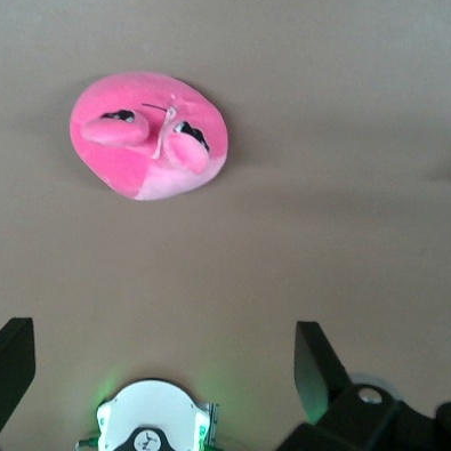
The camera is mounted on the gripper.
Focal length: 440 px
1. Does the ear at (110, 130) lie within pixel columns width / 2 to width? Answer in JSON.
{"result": "no"}
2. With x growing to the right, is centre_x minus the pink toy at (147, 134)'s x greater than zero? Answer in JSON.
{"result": "yes"}
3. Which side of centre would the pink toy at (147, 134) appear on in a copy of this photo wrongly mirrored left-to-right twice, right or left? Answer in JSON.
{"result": "left"}
